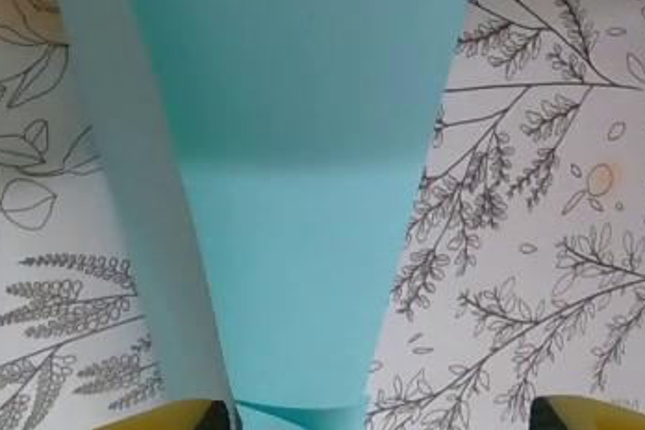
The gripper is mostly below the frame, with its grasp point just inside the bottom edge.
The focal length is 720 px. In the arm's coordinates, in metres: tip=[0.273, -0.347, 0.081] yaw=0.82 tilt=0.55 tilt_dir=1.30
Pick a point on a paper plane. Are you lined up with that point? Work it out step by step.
Paper plane: at (269, 89)
Where the gripper would land: (229, 279)
Error right in the picture ≈ 0.009 m
Error up in the picture ≈ 0.039 m
Picture right, in the arm's axes = (cos(yaw), sin(yaw)) = (cos(0.82), sin(0.82)) = (0.682, 0.731)
Picture up, in the arm's axes = (-sin(yaw), cos(yaw)) = (-0.731, 0.682)
Move = error right × picture right + error up × picture up = 0.009 × (0.682, 0.731) + 0.039 × (-0.731, 0.682) = (-0.022, 0.033) m
New position = tip + move = (0.273, -0.347) + (-0.022, 0.033) = (0.251, -0.314) m
Distance to move = √((-0.022)² + 0.033²) = 0.040 m
Lined up (within 0.02 m)? 0.040 ≥ 0.02, so no
